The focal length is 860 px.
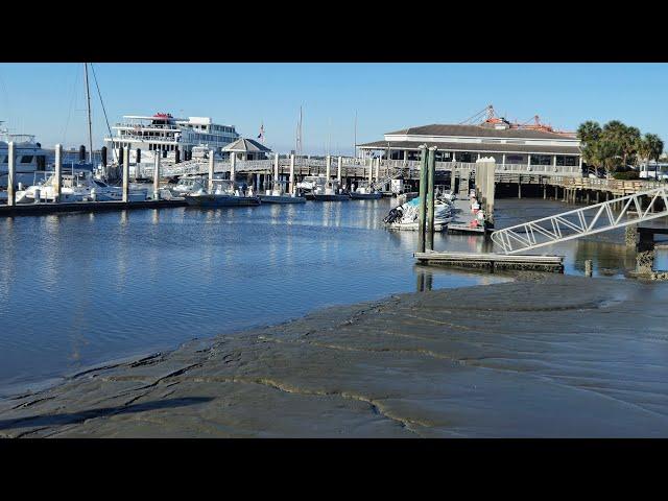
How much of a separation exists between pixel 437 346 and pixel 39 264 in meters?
17.5

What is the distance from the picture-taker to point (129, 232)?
41.9m

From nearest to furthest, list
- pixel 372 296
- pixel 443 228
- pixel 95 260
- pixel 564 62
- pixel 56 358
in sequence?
1. pixel 564 62
2. pixel 56 358
3. pixel 372 296
4. pixel 95 260
5. pixel 443 228

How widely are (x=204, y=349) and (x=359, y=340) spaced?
2.80m

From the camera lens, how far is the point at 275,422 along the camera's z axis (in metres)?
10.1

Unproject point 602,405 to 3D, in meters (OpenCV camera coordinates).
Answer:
(3.45, 1.99, 11.00)

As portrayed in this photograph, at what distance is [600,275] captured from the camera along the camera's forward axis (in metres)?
27.2

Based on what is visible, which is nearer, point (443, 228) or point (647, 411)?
point (647, 411)

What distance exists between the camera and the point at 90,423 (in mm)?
10344

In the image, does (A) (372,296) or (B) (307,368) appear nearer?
(B) (307,368)

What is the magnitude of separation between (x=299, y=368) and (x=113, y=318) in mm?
7316

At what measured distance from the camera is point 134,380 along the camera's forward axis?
42.0 feet

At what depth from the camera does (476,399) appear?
11.2 m

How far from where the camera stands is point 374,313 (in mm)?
19000

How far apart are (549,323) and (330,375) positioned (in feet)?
21.6

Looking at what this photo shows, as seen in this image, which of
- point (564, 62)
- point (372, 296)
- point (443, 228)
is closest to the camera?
point (564, 62)

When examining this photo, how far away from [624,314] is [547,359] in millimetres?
5486

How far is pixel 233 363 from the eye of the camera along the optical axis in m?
13.6

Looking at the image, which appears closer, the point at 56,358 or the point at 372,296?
the point at 56,358

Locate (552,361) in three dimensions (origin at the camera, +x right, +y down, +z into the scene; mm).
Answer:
(3491, 1775, 13664)

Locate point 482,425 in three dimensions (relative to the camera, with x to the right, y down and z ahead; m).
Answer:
(1.74, 2.04, 9.98)

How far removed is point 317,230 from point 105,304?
27785 mm

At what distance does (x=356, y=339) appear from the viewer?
15664 millimetres
